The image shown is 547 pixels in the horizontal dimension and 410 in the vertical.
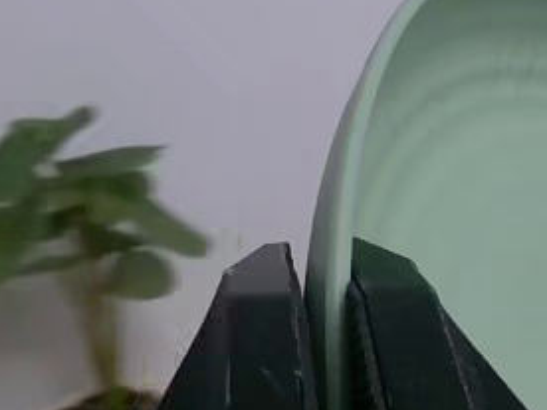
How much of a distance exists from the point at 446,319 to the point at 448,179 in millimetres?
71

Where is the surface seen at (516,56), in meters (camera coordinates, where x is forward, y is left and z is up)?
(0.162, -0.050, 0.031)

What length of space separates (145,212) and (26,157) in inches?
3.21

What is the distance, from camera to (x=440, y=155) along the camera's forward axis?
0.144 meters

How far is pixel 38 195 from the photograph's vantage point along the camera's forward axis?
47.5 cm

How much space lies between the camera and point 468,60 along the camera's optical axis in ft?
0.501

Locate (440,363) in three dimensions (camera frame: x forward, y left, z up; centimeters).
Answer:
(7.1, -1.5, -1.4)

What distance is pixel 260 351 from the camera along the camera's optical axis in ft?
0.233

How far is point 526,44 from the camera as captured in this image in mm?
163

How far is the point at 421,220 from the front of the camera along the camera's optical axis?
135mm

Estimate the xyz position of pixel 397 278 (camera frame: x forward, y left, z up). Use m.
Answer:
(0.080, -0.013, -0.007)

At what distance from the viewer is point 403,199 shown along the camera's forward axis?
13.2cm

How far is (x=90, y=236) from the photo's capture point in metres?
0.503

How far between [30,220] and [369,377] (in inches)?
16.72

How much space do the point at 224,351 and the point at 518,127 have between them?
0.108 metres

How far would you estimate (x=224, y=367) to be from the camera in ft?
0.229
